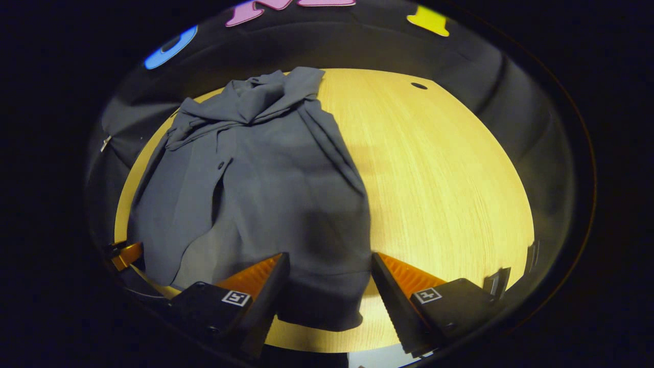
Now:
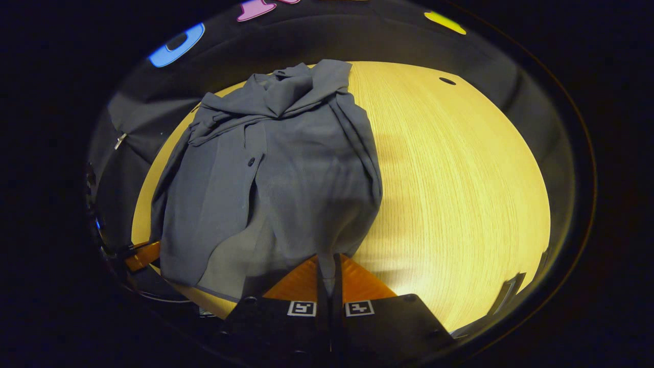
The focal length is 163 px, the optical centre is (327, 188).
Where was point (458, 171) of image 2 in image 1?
[419, 170]
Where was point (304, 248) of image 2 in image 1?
[269, 247]
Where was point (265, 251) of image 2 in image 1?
[232, 250]
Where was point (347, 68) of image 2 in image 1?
[319, 75]
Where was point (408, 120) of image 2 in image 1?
[371, 124]
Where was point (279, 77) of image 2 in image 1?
[253, 85]
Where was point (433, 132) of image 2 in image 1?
[396, 134]
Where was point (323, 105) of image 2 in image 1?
[291, 111]
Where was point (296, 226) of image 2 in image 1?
[259, 224]
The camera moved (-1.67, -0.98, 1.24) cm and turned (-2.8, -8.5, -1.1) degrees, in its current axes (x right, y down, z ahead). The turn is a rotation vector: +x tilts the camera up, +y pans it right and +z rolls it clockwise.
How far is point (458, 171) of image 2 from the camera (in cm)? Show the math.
Same point in image 1: (419, 170)
Lens distortion: too large to triangulate
Depth by eye ≈ 16.3 cm
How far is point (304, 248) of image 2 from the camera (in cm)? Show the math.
Same point in image 1: (269, 247)
Lens distortion: too large to triangulate
Depth by eye ≈ 14.8 cm
